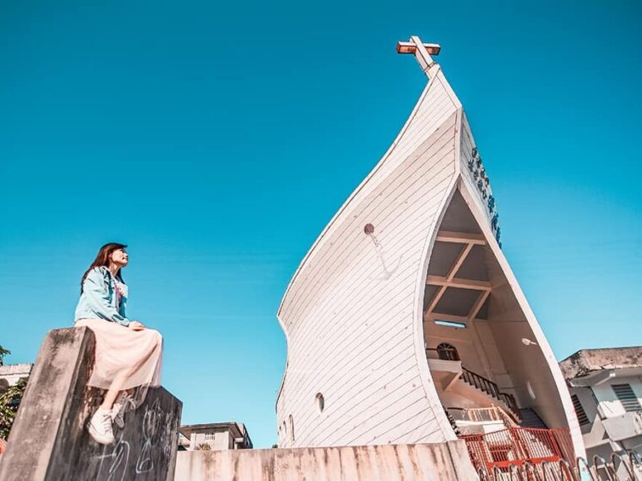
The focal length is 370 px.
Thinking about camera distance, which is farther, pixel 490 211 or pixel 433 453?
pixel 490 211

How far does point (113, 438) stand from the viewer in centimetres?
202

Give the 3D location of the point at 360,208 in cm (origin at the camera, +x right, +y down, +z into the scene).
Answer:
(120, -96, 1111)

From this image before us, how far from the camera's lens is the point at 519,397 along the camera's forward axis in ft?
42.4

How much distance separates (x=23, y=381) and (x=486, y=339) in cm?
2015

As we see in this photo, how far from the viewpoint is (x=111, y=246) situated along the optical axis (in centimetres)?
285

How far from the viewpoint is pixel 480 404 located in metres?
12.6

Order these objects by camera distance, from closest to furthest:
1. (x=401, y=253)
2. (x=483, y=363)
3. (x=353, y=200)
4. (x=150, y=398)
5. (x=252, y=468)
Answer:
(x=150, y=398) → (x=252, y=468) → (x=401, y=253) → (x=353, y=200) → (x=483, y=363)

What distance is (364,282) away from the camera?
1041 centimetres

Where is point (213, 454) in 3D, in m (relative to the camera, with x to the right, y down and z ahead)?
(-1.49, 2.95, 5.06)

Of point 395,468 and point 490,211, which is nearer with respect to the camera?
point 395,468

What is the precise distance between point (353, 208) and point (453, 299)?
7.19m

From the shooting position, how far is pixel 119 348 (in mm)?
2188

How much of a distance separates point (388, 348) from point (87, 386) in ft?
25.1

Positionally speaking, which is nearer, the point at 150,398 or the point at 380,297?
the point at 150,398

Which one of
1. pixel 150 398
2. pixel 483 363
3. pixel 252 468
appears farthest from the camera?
pixel 483 363

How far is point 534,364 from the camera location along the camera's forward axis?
1157cm

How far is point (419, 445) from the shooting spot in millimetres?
5331

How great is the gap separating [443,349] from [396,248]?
6359mm

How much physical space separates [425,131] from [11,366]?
25.3m

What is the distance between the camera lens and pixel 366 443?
868 cm

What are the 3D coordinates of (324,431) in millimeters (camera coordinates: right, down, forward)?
(103, 5473, 10584)

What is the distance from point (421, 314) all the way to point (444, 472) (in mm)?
3692
